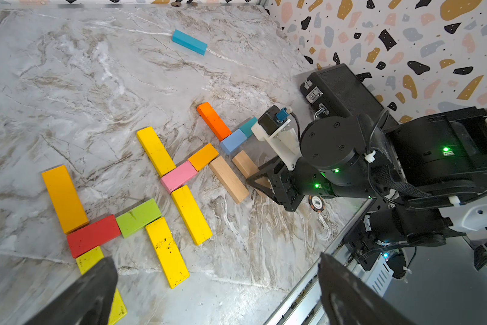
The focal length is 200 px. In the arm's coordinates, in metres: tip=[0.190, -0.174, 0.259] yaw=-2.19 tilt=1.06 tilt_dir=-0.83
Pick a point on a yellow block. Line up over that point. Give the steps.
Yellow block: pixel (176, 272)
Where the gripper would land: (157, 278)
Error right in the picture ≈ 0.023 m
Error up in the picture ≈ 0.007 m
Picture right, in the arm's axes = (cos(yaw), sin(yaw)) = (cos(-2.19), sin(-2.19)) = (-0.580, -0.814)
Picture up, in the arm's axes = (-sin(yaw), cos(yaw)) = (0.814, -0.580)
Move = error right * picture right + error up * picture up = 0.023 * (-0.580, -0.814) + 0.007 * (0.814, -0.580) = (-0.008, -0.023) m
Target = tip + move = (0.190, -0.174) + (-0.008, -0.023) = (0.182, -0.197) m
Distance to move = sqrt((-0.008)^2 + (-0.023)^2) = 0.024 m
Lined up already (within 0.02 m)? 0.024 >= 0.02, so no
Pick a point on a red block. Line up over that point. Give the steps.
Red block: pixel (97, 233)
Where the gripper would land: (157, 278)
Error right in the picture ≈ -0.089 m
Error up in the picture ≈ 0.049 m
Picture right, in the arm's axes = (cos(yaw), sin(yaw)) = (cos(-2.19), sin(-2.19)) = (-0.580, -0.814)
Picture up, in the arm's axes = (-sin(yaw), cos(yaw)) = (0.814, -0.580)
Move = error right * picture right + error up * picture up = -0.089 * (-0.580, -0.814) + 0.049 * (0.814, -0.580) = (0.092, 0.044) m
Target = tip + move = (0.190, -0.174) + (0.092, 0.044) = (0.282, -0.130) m
Distance to move = sqrt(0.092^2 + 0.044^2) = 0.102 m
Lined up already (within 0.02 m)? 0.102 >= 0.02, so no
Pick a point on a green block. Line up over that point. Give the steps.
Green block: pixel (134, 220)
Where the gripper would land: (157, 278)
Error right in the picture ≈ -0.046 m
Error up in the picture ≈ 0.069 m
Picture right, in the arm's axes = (cos(yaw), sin(yaw)) = (cos(-2.19), sin(-2.19)) = (-0.580, -0.814)
Picture up, in the arm's axes = (-sin(yaw), cos(yaw)) = (0.814, -0.580)
Move = error right * picture right + error up * picture up = -0.046 * (-0.580, -0.814) + 0.069 * (0.814, -0.580) = (0.083, -0.003) m
Target = tip + move = (0.190, -0.174) + (0.083, -0.003) = (0.273, -0.177) m
Distance to move = sqrt(0.083^2 + (-0.003)^2) = 0.083 m
Lined up already (within 0.02 m)? 0.083 >= 0.02, so no
